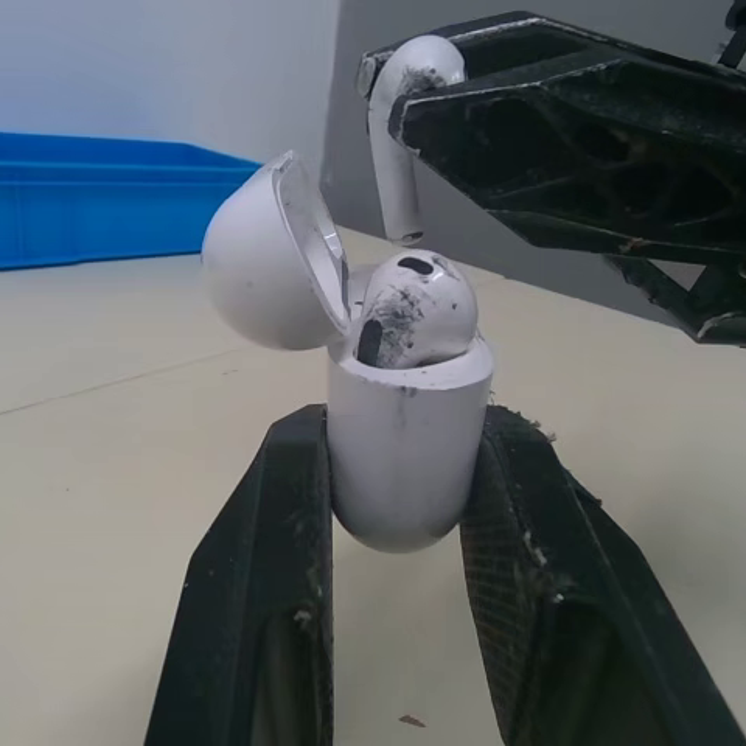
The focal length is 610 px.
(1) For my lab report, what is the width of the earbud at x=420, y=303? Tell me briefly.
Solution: About 0.6 inches across.
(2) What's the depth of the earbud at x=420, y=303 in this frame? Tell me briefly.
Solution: Approximately 2.8 inches.
